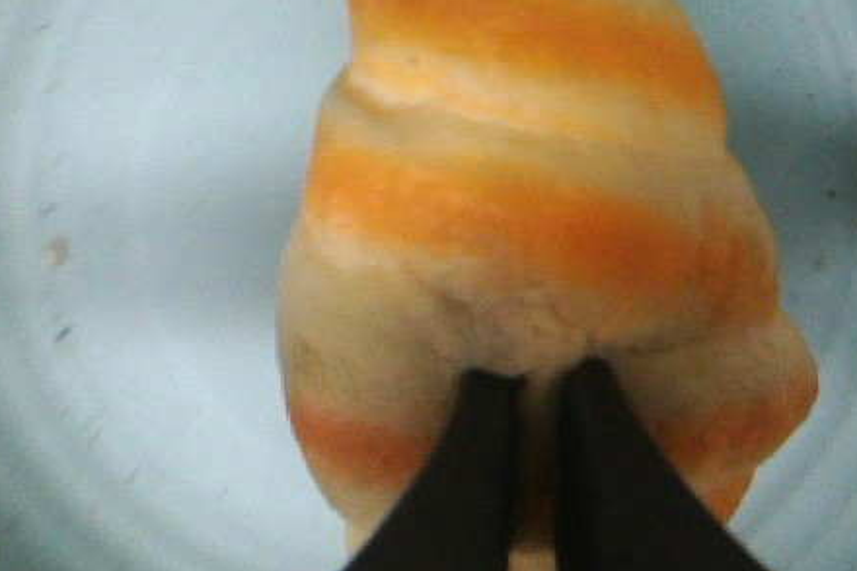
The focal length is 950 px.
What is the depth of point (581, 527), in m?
0.085
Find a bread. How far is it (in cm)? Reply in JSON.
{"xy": [528, 203], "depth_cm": 11.2}
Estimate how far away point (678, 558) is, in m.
0.074
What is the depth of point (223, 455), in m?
0.178
